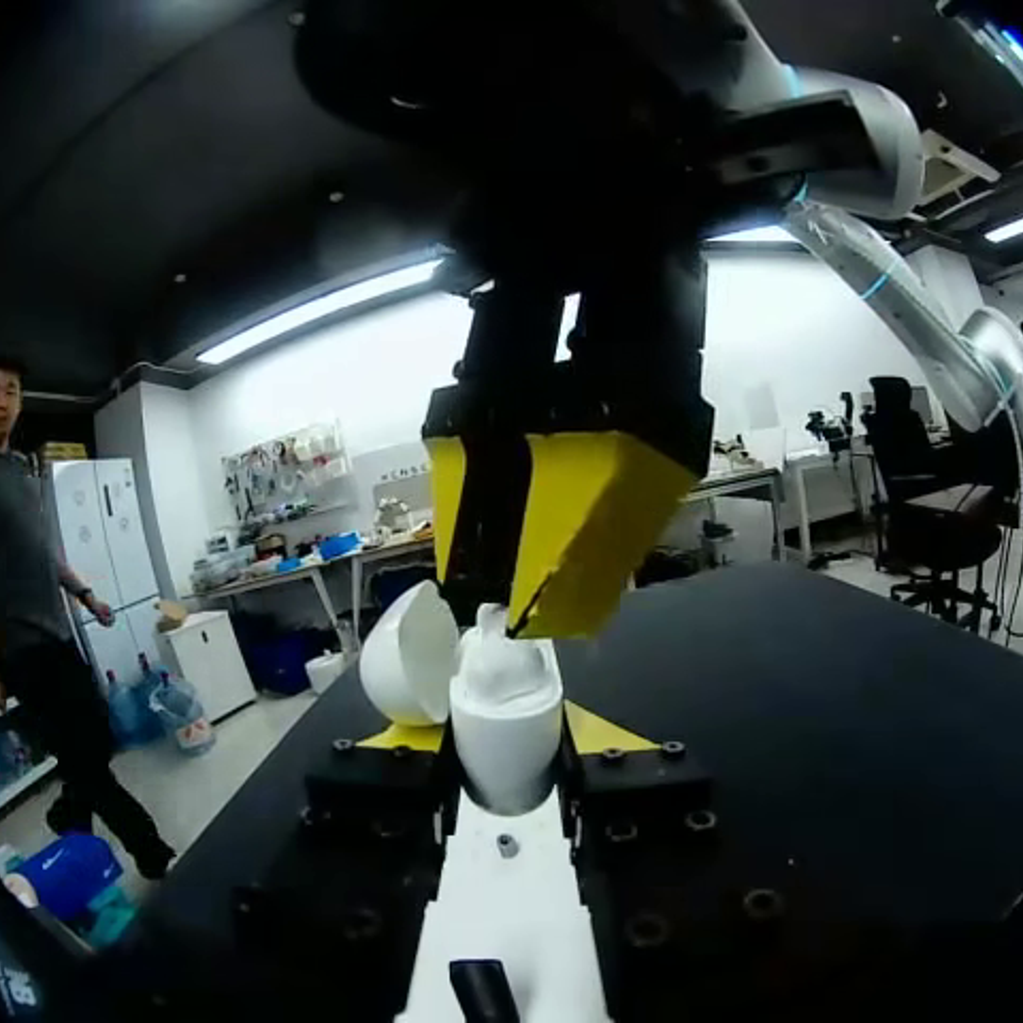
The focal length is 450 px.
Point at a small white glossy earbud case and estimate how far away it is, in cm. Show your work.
Pixel: (506, 725)
Edge pixels: (450, 709), (561, 709)
Span in pixels = 561 − 450 = 111 px
True span ≈ 2.2 cm
Distance = focal length × true span / span in pixels = 450 × 2.2 / 111 = 8.9 cm
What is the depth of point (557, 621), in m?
0.08
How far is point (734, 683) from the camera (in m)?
0.35
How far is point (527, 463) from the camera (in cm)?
9.6
